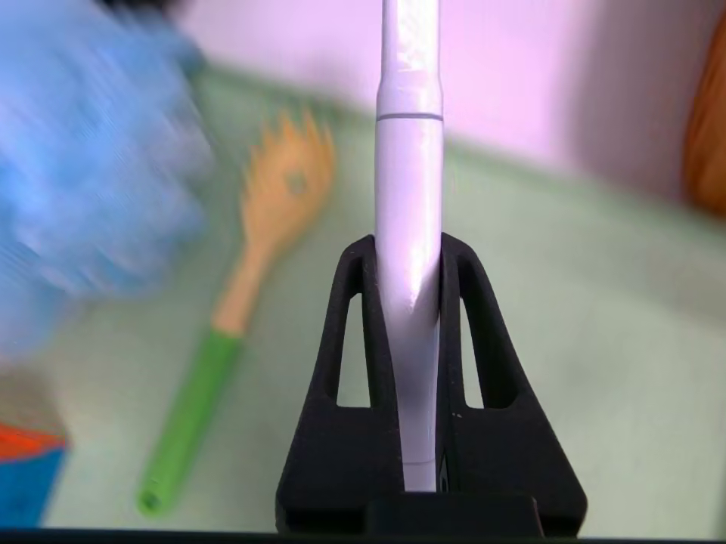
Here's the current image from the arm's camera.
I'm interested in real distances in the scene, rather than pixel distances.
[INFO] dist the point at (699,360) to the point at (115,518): 26.4cm
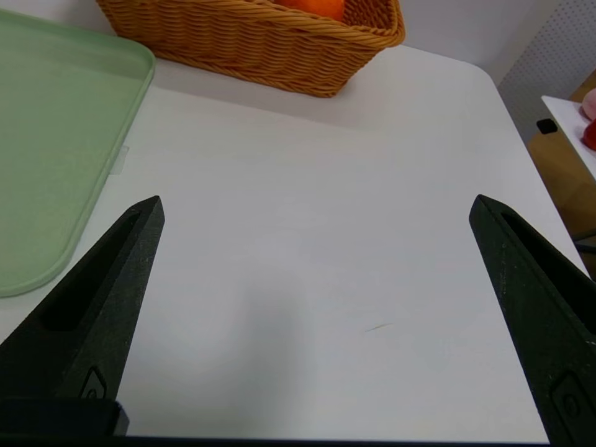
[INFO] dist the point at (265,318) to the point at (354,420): 7.7cm
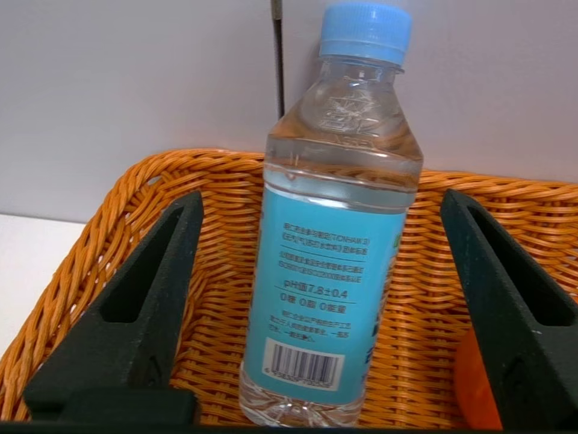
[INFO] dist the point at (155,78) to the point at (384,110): 12.5cm
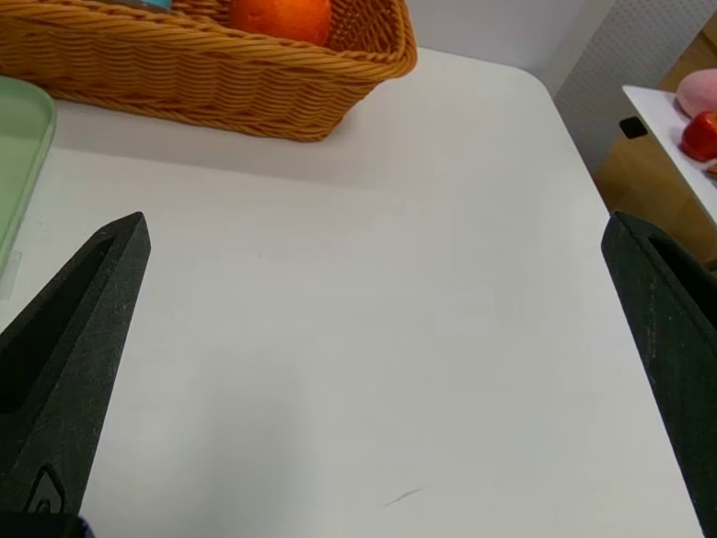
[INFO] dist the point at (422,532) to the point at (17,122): 32.9cm
